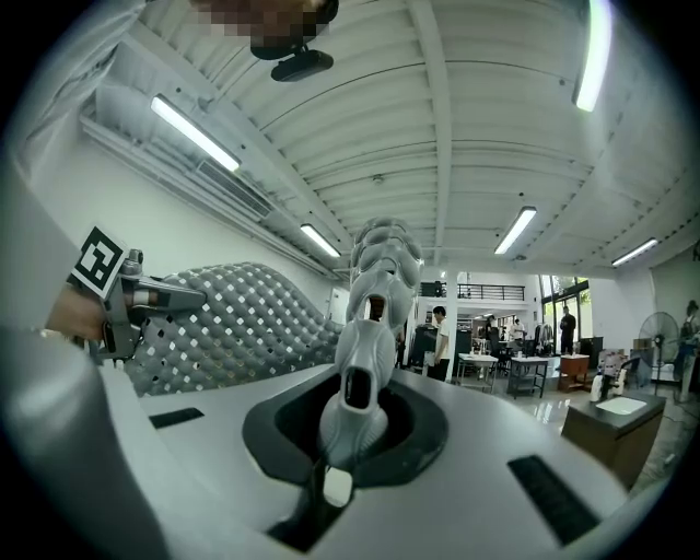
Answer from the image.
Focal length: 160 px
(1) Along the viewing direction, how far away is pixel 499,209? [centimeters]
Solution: 168.0
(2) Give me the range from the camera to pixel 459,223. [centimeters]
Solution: 220.4
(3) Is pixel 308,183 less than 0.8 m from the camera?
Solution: No
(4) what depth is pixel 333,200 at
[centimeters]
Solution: 223.9
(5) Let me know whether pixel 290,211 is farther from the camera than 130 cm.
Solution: Yes
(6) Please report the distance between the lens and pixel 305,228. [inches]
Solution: 93.4
